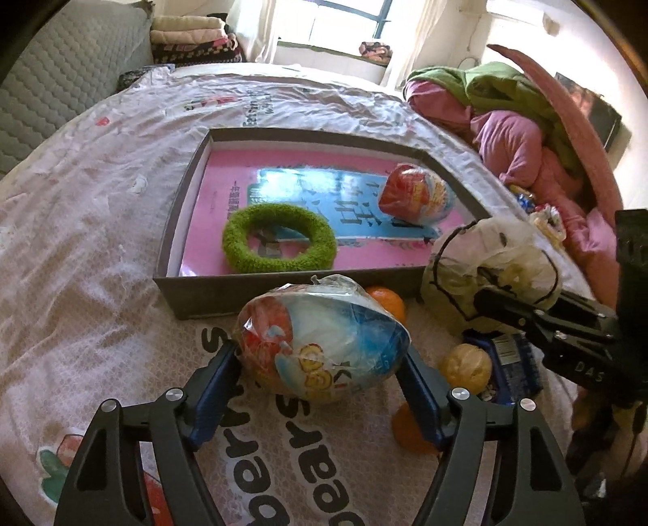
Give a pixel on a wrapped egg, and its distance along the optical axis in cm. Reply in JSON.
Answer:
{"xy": [324, 344], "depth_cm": 8.0}

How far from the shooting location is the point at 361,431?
0.353ft

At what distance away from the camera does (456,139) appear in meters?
0.651

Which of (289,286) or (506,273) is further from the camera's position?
(506,273)

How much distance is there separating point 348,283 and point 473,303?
0.308ft

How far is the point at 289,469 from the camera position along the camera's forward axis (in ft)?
0.291

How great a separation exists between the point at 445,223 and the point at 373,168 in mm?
118

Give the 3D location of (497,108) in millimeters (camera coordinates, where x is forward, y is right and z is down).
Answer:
(526, 592, -563)

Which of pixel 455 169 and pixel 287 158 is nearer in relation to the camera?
pixel 287 158

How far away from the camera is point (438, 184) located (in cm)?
19.3

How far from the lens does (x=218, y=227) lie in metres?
0.177

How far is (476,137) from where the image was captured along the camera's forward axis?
24.68 inches

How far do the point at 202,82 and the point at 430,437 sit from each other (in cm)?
82.3

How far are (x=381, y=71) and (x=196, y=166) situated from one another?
312.5cm

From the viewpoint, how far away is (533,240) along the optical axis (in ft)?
0.380

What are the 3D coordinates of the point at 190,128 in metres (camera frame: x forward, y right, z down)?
(0.282, -0.190, -0.219)

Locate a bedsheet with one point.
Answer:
[81, 242]

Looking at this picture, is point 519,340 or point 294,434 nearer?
point 294,434

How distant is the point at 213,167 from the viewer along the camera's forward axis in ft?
0.753
